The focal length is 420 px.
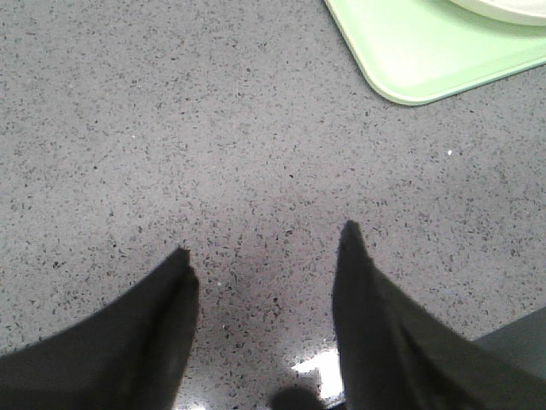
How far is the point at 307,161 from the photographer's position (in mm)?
279

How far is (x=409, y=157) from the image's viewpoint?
0.285 m

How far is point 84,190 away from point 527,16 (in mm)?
321

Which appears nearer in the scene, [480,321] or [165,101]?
[480,321]

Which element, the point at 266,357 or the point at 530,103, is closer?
the point at 266,357

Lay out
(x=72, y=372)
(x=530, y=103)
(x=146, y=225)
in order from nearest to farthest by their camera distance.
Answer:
(x=72, y=372) < (x=146, y=225) < (x=530, y=103)

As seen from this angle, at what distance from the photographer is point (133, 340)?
0.076 m

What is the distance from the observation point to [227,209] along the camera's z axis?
0.863 feet

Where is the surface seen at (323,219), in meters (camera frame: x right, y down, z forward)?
(0.032, 0.021, 0.266)

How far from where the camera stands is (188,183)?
26.7 centimetres

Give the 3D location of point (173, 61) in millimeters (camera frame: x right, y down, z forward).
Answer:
(-71, -89, 298)

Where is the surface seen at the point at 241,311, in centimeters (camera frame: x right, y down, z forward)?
(-1.9, 7.2, 24.2)

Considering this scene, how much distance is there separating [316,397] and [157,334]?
170 millimetres

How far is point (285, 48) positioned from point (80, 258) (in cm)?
19.8

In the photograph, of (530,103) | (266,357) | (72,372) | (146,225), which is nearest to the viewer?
(72,372)

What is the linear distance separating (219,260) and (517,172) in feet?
0.683

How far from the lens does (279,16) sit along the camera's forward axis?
0.319 metres

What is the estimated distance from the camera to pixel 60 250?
0.808 ft

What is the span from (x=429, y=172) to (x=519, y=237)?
0.224 feet

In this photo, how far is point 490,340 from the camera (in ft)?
0.803

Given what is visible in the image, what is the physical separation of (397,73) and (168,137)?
0.559 feet

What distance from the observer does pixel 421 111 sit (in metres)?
0.299

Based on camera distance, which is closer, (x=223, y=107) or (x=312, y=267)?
(x=312, y=267)
